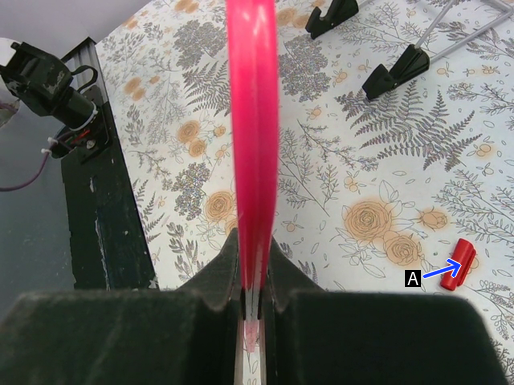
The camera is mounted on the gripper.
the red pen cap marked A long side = 4.3 cm
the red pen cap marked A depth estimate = 24.9 cm
